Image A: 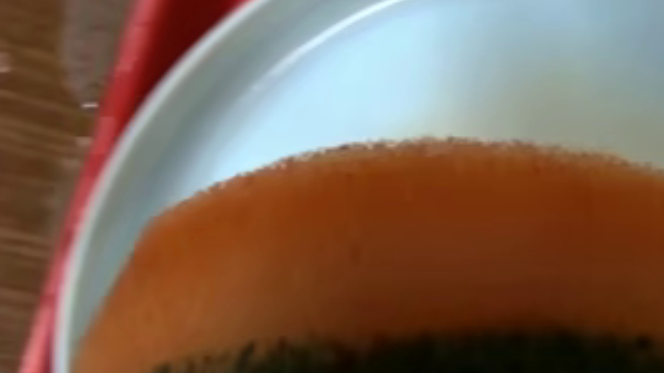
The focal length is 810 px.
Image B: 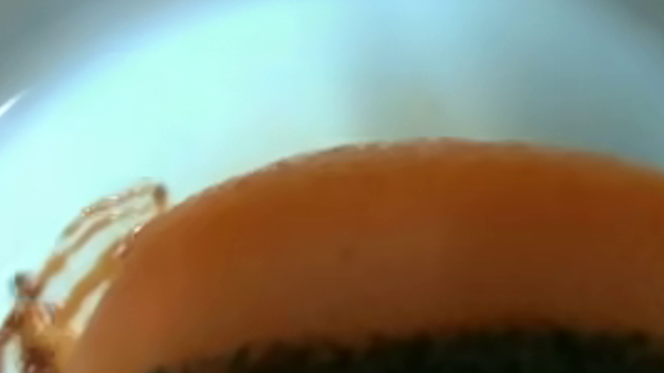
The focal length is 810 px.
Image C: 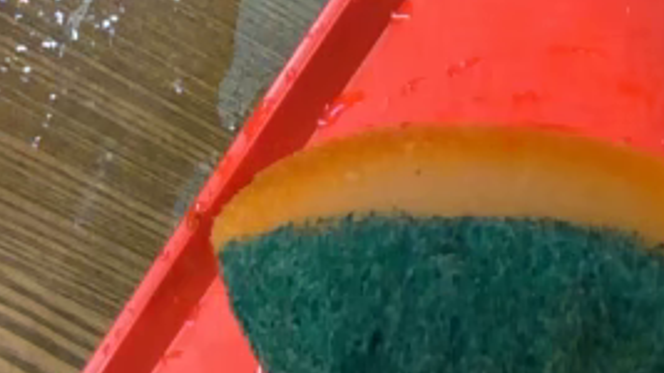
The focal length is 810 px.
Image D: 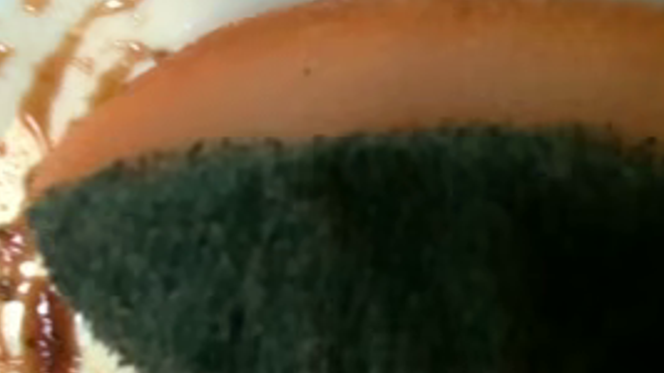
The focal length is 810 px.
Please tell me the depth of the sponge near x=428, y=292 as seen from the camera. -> roughly 6.0 cm
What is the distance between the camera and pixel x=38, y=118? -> roughly 8.6 cm
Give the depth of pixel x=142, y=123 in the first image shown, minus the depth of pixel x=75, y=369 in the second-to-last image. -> -7.5 cm
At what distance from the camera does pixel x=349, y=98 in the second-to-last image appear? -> roughly 20.9 cm
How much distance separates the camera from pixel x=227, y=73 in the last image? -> roughly 7.5 cm
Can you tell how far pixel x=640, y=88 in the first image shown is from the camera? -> roughly 15.9 cm
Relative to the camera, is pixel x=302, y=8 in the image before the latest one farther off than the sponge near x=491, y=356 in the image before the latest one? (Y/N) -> Y
